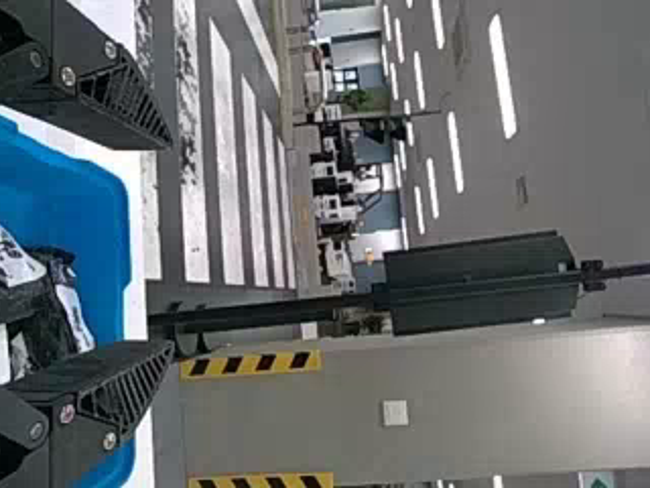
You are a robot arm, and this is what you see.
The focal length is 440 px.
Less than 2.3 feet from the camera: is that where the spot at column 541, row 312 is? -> No.
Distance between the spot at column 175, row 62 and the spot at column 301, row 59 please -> 16.4 feet.
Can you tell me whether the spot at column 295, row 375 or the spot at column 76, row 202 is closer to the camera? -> The spot at column 76, row 202.
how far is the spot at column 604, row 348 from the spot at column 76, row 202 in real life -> 8.3 feet.
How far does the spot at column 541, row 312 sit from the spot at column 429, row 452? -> 3.4 feet.
